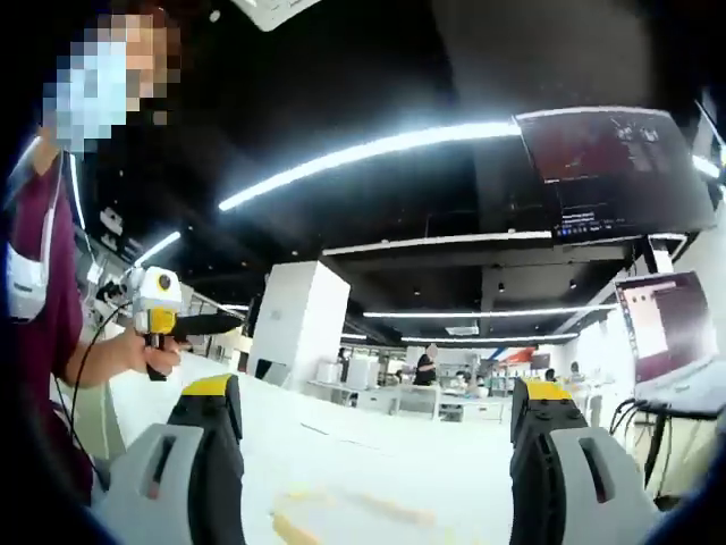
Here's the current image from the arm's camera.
Which object lies further away from the lens, point x=230, y=249 or point x=542, y=310? Tell me briefly.

Comparing how far point x=230, y=249 and point x=542, y=310 are from the camera, the farther is point x=542, y=310.

Which object lies further away from the lens, point x=330, y=300 or point x=445, y=399? Tell me briefly.

Comparing how far point x=330, y=300 and point x=445, y=399 are from the camera, the farther is point x=330, y=300.

Which object lies further away from the lens, point x=487, y=282 or point x=202, y=211? Tell me briefly.

Comparing how far point x=487, y=282 and point x=202, y=211 are from the camera, the farther is point x=487, y=282.

Checking: how far is point x=429, y=173 from my camera right now? Tell me briefly.

From where the picture was taken, point x=429, y=173 is about 2.36 metres away.

